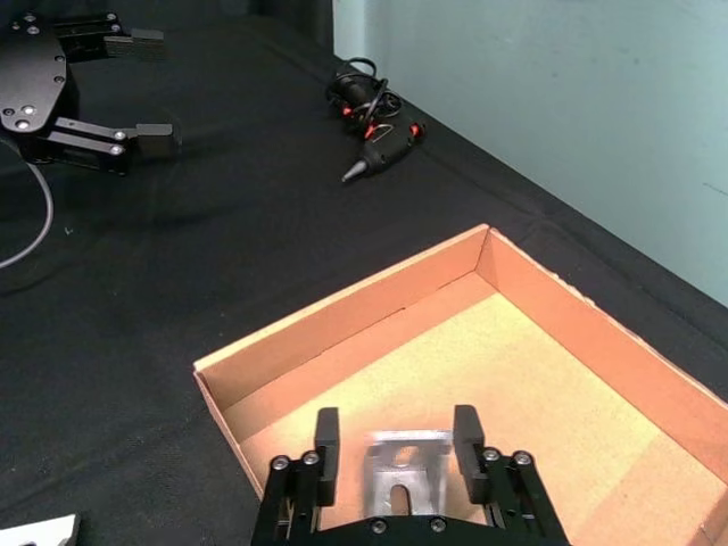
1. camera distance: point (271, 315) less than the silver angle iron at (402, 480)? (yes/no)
no
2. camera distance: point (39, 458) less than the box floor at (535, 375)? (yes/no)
yes
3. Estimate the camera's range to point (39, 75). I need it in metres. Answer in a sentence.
Point (39, 75) is at a depth of 0.233 m.
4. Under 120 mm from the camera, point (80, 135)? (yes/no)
no
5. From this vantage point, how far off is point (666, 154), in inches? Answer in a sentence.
Measured from the camera, point (666, 154) is 22.0 in away.
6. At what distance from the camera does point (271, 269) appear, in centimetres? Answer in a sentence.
Measured from the camera, point (271, 269) is 30.9 cm away.
